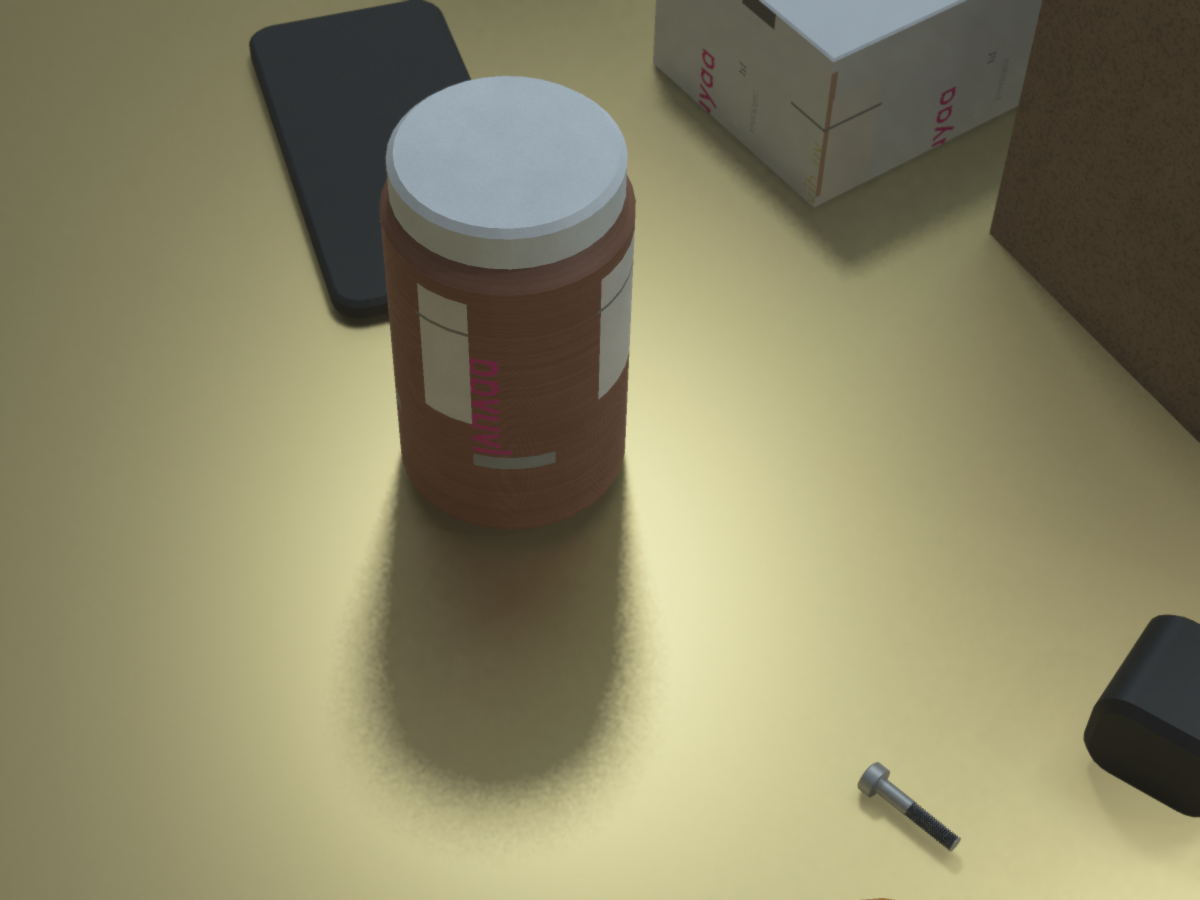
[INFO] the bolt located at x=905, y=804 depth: 56.2 cm
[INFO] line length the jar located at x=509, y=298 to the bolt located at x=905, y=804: 17.7 cm
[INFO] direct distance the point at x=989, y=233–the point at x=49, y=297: 32.8 cm
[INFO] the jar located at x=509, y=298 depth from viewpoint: 54.5 cm
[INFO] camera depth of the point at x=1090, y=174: 65.4 cm
